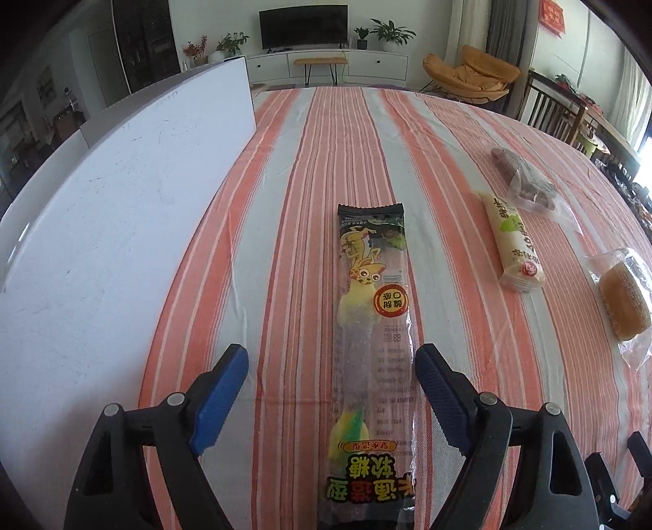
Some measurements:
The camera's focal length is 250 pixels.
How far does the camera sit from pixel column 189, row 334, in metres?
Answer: 0.124 metres
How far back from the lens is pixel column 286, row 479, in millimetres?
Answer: 86 millimetres
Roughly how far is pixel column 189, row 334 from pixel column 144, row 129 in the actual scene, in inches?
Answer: 4.7 inches
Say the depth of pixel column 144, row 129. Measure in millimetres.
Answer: 88 millimetres
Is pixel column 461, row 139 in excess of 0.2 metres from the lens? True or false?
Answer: true
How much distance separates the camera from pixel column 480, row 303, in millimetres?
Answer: 132 millimetres
